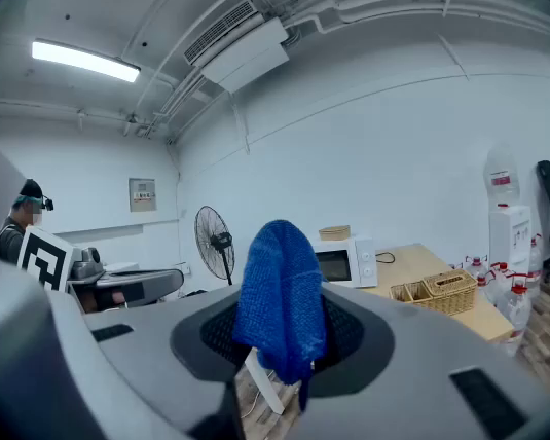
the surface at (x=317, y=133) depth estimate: 54.7 inches.
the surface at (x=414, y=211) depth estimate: 40.9 inches.
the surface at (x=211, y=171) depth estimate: 88.6 inches.
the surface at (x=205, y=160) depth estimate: 91.4 inches.
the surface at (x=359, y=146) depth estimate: 47.6 inches.
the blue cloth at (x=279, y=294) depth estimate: 3.2 inches.
